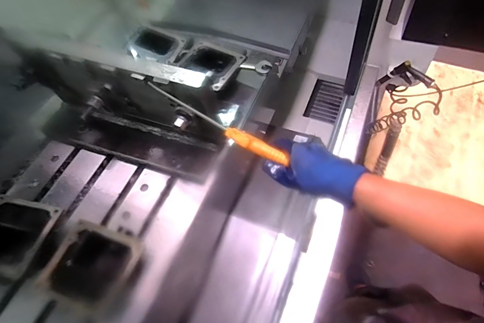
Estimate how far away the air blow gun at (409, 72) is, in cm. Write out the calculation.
Edges: (376, 81), (434, 81)
Physical size ≈ 20.1 cm
Size in pixels = 434 - 376 = 58 px
Focal length ≈ 300 px
Depth = focal length · physical size / size in pixels = 300 · 20.1 / 58 = 104.0 cm
